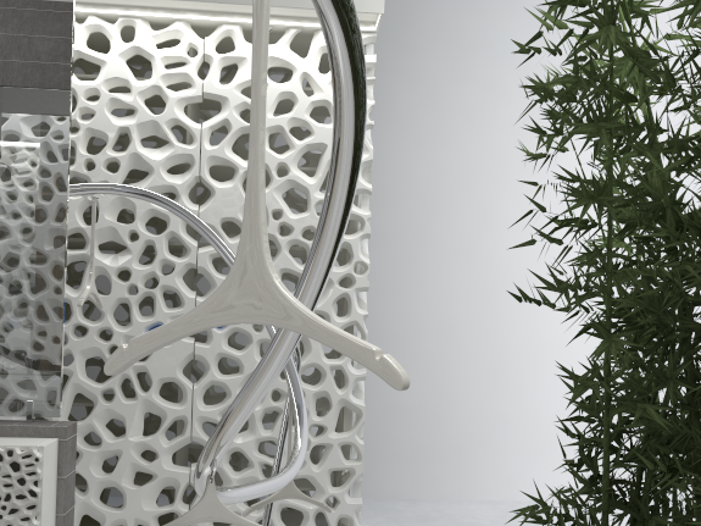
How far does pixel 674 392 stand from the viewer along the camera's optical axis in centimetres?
353

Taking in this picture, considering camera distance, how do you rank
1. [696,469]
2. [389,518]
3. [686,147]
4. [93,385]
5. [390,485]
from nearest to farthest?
[686,147] < [696,469] < [93,385] < [389,518] < [390,485]

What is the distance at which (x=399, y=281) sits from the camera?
8.66m

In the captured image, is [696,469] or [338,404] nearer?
[696,469]

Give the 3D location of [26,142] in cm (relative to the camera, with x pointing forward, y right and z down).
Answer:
(406, -118, -44)

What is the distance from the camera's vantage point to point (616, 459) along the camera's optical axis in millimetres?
3692

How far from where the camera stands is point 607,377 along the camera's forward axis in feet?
11.8

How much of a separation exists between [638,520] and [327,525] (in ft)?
11.3

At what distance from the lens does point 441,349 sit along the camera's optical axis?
866 cm

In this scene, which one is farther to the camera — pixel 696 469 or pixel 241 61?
pixel 241 61

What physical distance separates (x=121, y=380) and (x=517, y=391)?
3.61m

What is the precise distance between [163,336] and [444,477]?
294 inches

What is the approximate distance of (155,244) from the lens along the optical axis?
6.30 m

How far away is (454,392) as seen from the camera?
865 centimetres

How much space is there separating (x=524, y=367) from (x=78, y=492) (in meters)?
3.89

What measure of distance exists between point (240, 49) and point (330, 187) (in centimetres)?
445

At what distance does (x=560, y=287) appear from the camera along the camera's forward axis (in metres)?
3.40

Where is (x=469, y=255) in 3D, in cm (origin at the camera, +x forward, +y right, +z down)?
(871, 97, -6)

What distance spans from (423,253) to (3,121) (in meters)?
5.01

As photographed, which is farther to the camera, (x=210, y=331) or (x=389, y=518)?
(x=389, y=518)

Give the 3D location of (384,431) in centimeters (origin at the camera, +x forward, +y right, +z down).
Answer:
(859, 27, 135)

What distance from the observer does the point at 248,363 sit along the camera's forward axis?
20.7 feet

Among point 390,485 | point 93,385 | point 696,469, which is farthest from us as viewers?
point 390,485
